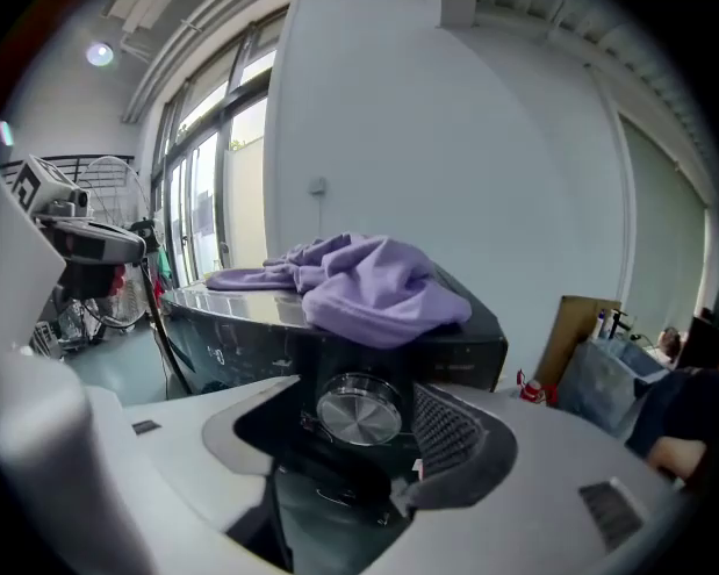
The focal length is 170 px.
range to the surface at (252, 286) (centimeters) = 26.2
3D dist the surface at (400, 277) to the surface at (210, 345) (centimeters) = 22.5
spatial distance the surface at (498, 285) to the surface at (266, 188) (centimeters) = 133.9
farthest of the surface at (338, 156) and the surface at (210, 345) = surface at (338, 156)
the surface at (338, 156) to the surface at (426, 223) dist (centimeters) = 54.5
